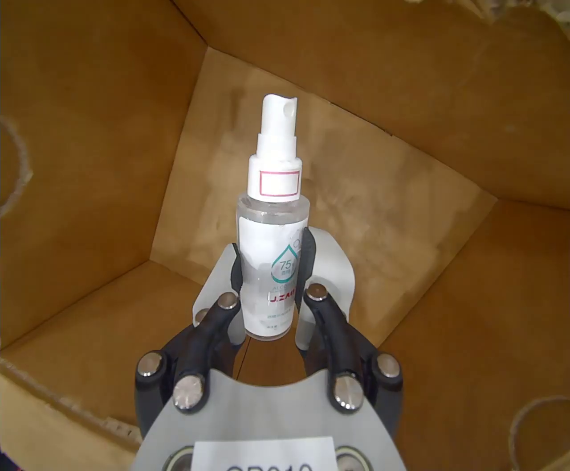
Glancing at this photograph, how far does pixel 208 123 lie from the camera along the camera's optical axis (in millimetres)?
217

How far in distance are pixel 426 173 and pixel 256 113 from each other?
0.585 feet

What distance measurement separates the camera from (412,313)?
0.242 meters

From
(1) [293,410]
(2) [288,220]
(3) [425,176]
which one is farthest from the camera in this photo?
(3) [425,176]

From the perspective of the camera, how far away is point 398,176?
0.207 m

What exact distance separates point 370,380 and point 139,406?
77 millimetres

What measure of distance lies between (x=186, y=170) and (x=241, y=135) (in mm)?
72

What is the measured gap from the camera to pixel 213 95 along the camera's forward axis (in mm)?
208

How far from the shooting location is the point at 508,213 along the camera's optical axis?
18.5 centimetres

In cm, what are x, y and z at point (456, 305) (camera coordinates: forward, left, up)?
(19.6, -17.1, -6.3)

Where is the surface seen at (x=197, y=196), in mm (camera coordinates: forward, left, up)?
(241, 90, 47)

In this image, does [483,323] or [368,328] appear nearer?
[483,323]

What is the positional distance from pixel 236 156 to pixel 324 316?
19.0 cm

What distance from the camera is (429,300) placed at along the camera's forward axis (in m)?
0.229

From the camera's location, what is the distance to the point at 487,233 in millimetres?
197

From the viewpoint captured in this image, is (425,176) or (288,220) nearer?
(288,220)

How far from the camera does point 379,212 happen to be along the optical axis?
0.721 feet
